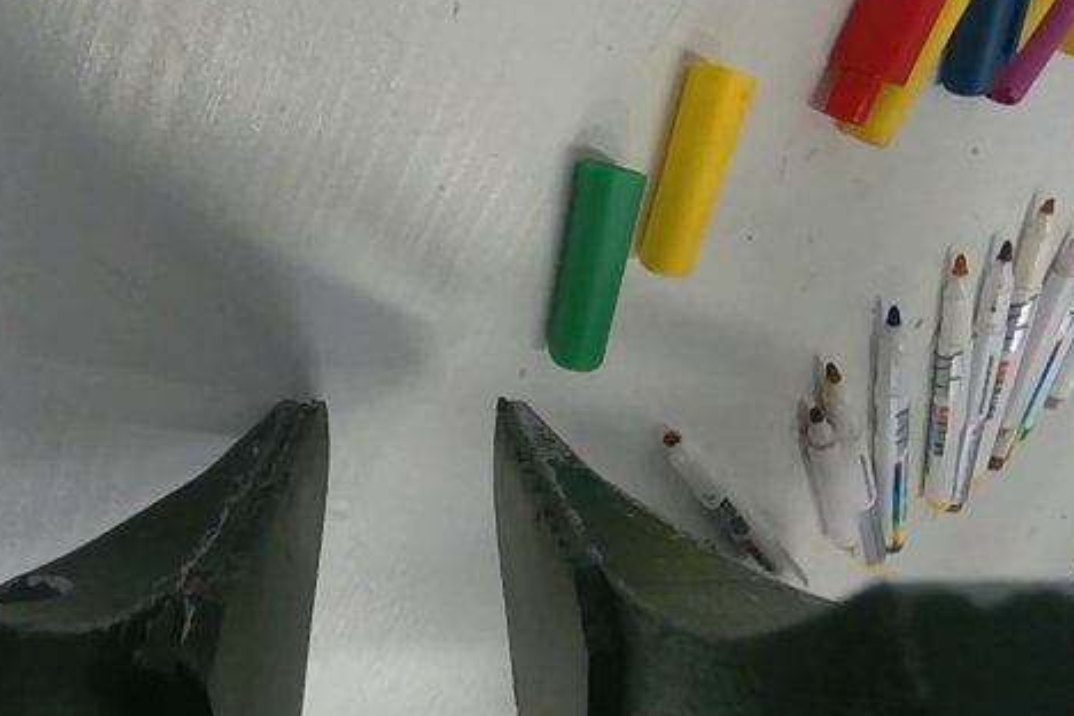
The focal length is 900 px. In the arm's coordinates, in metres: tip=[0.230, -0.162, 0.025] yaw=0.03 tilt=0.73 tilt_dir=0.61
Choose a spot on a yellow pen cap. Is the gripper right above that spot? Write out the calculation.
Yellow pen cap: at (714, 90)
Spot straight below the gripper: (370, 386)
Offset right in the image: about 0.069 m
Offset up in the image: about 0.043 m
Image right, in the arm's axes = (cos(yaw), sin(yaw)) = (cos(0.03), sin(0.03)) = (1.000, 0.030)
Image up, in the arm's axes = (-sin(yaw), cos(yaw)) = (-0.030, 1.000)
Move = offset right * image right + offset up * image up = 0.069 * (1.000, 0.030) + 0.043 * (-0.030, 1.000) = (0.068, 0.045) m
Goal = tip + move = (0.230, -0.162) + (0.068, 0.045) = (0.298, -0.117) m
Distance to move = sqrt(0.068^2 + 0.045^2) = 0.082 m
Lined up (within 0.02 m)? 0.082 >= 0.02, so no
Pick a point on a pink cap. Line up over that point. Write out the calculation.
Pink cap: at (1010, 86)
Spot straight below the gripper: (370, 386)
Offset right in the image: about 0.189 m
Offset up in the image: about 0.026 m
Image right, in the arm's axes = (cos(yaw), sin(yaw)) = (cos(0.03), sin(0.03)) = (1.000, 0.030)
Image up, in the arm's axes = (-sin(yaw), cos(yaw)) = (-0.030, 1.000)
Move = offset right * image right + offset up * image up = 0.189 * (1.000, 0.030) + 0.026 * (-0.030, 1.000) = (0.188, 0.032) m
Goal = tip + move = (0.230, -0.162) + (0.188, 0.032) = (0.418, -0.130) m
Distance to move = sqrt(0.188^2 + 0.032^2) = 0.191 m
Lined up already (within 0.02 m)? 0.191 >= 0.02, so no
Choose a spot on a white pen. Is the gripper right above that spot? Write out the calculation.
White pen: at (744, 526)
Spot straight below the gripper: (370, 386)
Offset right in the image: about 0.116 m
Offset up in the image: about -0.088 m
Image right, in the arm's axes = (cos(yaw), sin(yaw)) = (cos(0.03), sin(0.03)) = (1.000, 0.030)
Image up, in the arm's axes = (-sin(yaw), cos(yaw)) = (-0.030, 1.000)
Move = offset right * image right + offset up * image up = 0.116 * (1.000, 0.030) + (-0.088) * (-0.030, 1.000) = (0.119, -0.085) m
Goal = tip + move = (0.230, -0.162) + (0.119, -0.085) = (0.349, -0.247) m
Distance to move = sqrt(0.119^2 + (-0.085)^2) = 0.146 m
Lined up (within 0.02 m)? 0.146 >= 0.02, so no
